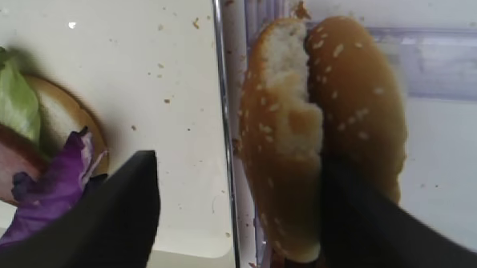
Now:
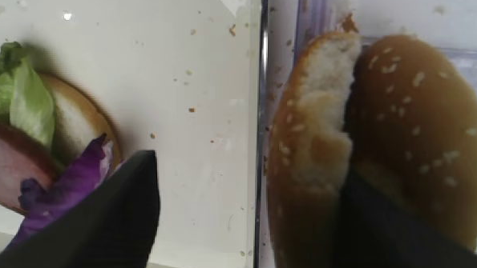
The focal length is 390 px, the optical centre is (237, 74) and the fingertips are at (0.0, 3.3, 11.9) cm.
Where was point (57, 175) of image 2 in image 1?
[45, 167]
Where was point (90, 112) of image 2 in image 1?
[73, 108]
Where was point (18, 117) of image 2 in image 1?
[6, 115]
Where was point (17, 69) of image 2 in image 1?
[1, 71]
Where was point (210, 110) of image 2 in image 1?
[183, 100]
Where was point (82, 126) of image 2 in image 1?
[66, 121]
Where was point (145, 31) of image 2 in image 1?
[117, 29]
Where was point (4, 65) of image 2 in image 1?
out of view
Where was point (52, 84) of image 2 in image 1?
[36, 84]
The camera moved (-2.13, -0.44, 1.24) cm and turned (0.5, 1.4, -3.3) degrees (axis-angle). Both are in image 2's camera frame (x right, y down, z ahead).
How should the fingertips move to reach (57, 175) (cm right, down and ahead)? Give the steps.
Match in image 1: (45, 167)
Lens distortion: small
Without the rotation = (45, 167) rotated by (-0.5, -1.4, 3.3) degrees = (27, 160)
Parallax in x = 27 − 57 = -30 px
Pixels from centre = 27 − 237 = -210 px
Depth = (focal length × move right − pixels from centre × move ahead) ÷ parallax = (390 × (-2.13) − (-210) × 1.24) ÷ (-30) = (-830.7 − (-260.4)) ÷ (-30) = -570.3 ÷ (-30) = 19.0 cm
Right of the camera = (x − centre x) × depth ÷ focal length = (57 − 237) × 19.0 ÷ 390 = -8.8 cm
Down from the camera = (y − centre y) × depth ÷ focal length = (175 − 74) × 19.0 ÷ 390 = 4.9 cm
Offset = (right, down, depth) − fingertips = (-8.8, 4.9, 19.0) − (0.0, 3.3, 11.9) = (-8.8, 1.6, 7.1) cm
Between the fingers? no
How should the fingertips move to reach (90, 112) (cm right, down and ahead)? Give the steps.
Match in image 1: (73, 108)
Lens distortion: small
Without the rotation = (73, 108) rotated by (-0.5, -1.4, 3.3) degrees = (60, 102)
Parallax in x = 60 − 90 = -30 px
Pixels from centre = 60 − 237 = -177 px
Depth = (focal length × move right − pixels from centre × move ahead) ÷ parallax = (390 × (-2.13) − (-177) × 1.24) ÷ (-30) = (-830.7 − (-219.48)) ÷ (-30) = -611.22 ÷ (-30) = 20.4 cm
Right of the camera = (x − centre x) × depth ÷ focal length = (90 − 237) × 20.4 ÷ 390 = -7.7 cm
Down from the camera = (y − centre y) × depth ÷ focal length = (112 − 74) × 20.4 ÷ 390 = 2.0 cm
Offset = (right, down, depth) − fingertips = (-7.7, 2.0, 20.4) − (0.0, 3.3, 11.9) = (-7.7, -1.3, 8.5) cm
Between the fingers? no
